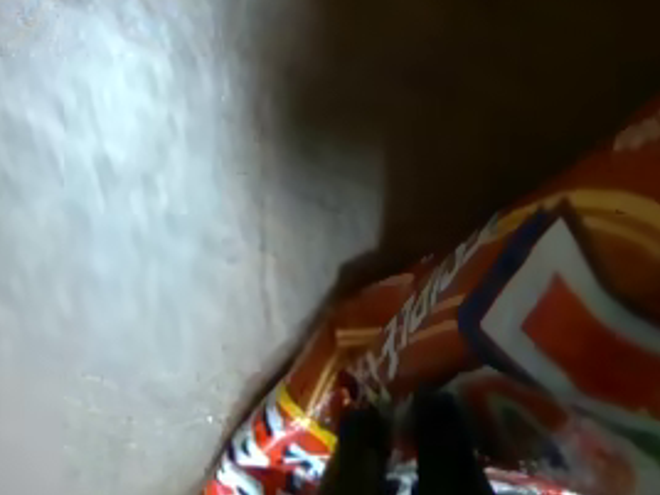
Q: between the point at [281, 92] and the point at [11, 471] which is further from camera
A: The point at [11, 471], by depth.
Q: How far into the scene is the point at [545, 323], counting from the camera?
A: I'd say 0.078 m.
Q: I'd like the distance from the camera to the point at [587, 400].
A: The camera is 0.079 m from the point at [587, 400].
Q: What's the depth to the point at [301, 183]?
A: I'd estimate 0.084 m.
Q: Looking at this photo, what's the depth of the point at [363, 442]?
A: The camera is 0.082 m from the point at [363, 442].
